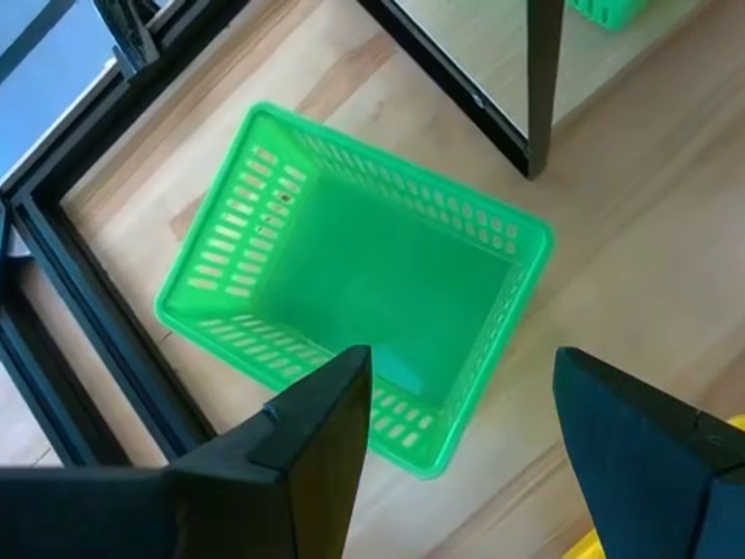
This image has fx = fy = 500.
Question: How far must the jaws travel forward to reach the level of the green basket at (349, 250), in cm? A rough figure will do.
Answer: Around 17 centimeters.

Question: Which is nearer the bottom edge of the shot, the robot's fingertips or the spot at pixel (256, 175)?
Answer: The robot's fingertips.

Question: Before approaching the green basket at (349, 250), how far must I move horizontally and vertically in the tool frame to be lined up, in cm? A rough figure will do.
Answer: 5 centimeters to the left; 2 centimeters down.

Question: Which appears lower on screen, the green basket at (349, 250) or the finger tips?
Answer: The finger tips.

